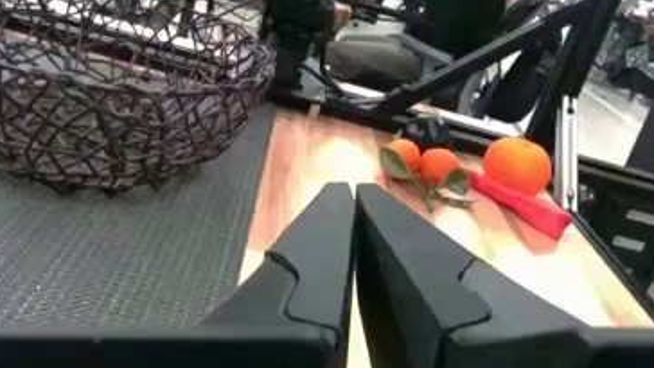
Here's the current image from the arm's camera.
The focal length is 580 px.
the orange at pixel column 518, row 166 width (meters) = 0.074
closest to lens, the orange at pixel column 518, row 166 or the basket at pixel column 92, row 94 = basket
